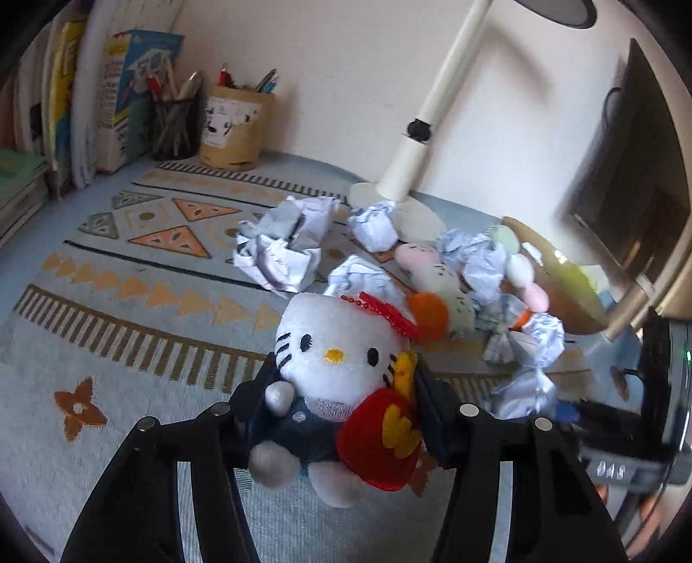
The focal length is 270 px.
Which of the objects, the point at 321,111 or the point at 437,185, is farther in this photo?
the point at 437,185

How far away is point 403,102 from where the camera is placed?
34.6 cm

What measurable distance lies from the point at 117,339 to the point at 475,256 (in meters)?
0.31

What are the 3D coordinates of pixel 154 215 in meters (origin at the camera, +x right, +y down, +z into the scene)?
(-0.191, -0.075, 0.212)

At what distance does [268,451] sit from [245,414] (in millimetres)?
13

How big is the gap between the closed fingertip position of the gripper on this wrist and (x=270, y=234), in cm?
9.0

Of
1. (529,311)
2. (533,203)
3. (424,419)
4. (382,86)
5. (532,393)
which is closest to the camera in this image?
(424,419)

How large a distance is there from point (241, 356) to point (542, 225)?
681 mm

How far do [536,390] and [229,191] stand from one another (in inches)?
14.44

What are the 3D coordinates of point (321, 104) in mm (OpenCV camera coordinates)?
(-34, -292, 348)

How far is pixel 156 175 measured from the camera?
26.7 centimetres

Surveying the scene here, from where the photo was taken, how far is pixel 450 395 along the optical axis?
0.270 feet

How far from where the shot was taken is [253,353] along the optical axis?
0.507 ft

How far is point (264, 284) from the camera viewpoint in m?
0.17

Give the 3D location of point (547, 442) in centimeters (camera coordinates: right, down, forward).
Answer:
(5.9, 4.4, 5.0)

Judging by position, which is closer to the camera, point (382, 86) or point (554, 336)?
point (554, 336)

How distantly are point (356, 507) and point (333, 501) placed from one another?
0.06 m

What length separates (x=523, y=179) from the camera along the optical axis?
42.8 cm

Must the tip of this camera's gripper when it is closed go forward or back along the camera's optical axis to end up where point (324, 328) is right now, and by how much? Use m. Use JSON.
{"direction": "back", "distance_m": 0.034}

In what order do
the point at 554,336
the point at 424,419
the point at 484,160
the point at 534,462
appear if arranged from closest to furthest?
the point at 534,462 < the point at 424,419 < the point at 554,336 < the point at 484,160

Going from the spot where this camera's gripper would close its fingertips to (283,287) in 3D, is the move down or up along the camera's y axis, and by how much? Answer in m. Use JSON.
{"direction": "up", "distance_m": 0.036}

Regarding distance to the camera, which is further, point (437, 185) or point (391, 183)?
point (437, 185)

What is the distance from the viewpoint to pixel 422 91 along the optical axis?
0.33m

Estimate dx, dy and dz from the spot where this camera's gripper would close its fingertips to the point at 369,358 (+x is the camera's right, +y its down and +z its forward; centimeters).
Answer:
(0.9, -1.0, -3.9)

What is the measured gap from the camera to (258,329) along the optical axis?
6.64 inches

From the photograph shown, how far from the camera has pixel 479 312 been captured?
0.25m
